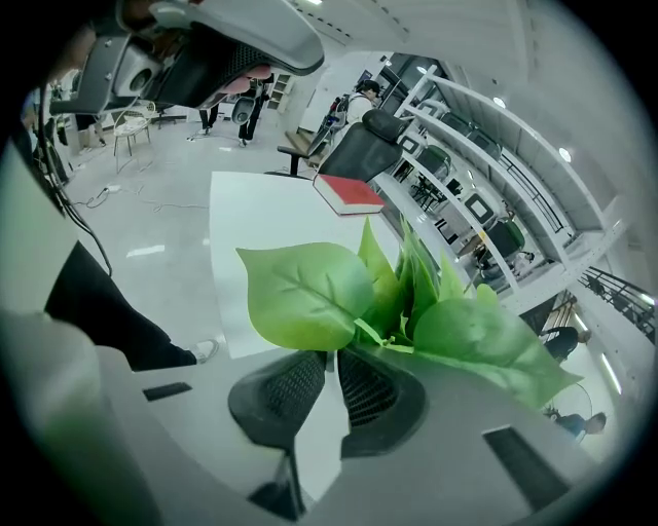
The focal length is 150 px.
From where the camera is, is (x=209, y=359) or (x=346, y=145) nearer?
(x=209, y=359)

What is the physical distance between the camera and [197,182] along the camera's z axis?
119.8 cm

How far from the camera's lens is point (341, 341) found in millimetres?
95

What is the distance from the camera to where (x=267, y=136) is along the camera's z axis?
2491 millimetres

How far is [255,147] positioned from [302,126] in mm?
1806

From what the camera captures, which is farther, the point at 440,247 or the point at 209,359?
the point at 440,247

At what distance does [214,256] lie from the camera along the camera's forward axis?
241 mm

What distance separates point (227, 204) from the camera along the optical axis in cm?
31.3

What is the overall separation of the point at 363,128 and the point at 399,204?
2.719 feet

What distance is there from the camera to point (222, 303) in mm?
211

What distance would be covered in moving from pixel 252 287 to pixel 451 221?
327.4 cm

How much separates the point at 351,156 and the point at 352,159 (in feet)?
0.101

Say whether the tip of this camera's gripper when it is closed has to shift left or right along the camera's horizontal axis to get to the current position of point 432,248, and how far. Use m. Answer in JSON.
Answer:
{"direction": "right", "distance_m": 0.919}

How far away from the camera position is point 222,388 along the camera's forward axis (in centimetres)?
57.6

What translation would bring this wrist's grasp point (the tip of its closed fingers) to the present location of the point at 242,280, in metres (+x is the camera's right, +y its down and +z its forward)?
(-0.148, -0.025, 0.139)

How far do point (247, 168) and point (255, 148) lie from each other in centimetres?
79.1

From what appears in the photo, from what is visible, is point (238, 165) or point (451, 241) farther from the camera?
point (451, 241)

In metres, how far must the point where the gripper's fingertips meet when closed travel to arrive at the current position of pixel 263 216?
0.333

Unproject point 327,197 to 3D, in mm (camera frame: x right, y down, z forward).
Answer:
(-14, -227, 498)

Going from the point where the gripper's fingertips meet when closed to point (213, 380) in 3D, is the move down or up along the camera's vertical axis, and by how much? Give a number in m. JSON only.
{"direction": "down", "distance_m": 0.550}

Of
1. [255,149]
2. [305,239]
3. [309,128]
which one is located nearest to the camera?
[305,239]

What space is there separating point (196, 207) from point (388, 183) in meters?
2.019

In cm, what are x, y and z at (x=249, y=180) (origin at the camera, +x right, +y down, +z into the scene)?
(-24.3, -25.1, 39.4)

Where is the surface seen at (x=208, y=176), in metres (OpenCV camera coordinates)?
(-1.355, -0.978, 1.299)

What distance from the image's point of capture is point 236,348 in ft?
0.618

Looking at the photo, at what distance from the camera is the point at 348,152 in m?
0.921

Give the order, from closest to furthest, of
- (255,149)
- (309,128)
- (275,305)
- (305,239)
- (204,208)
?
(275,305)
(305,239)
(204,208)
(255,149)
(309,128)
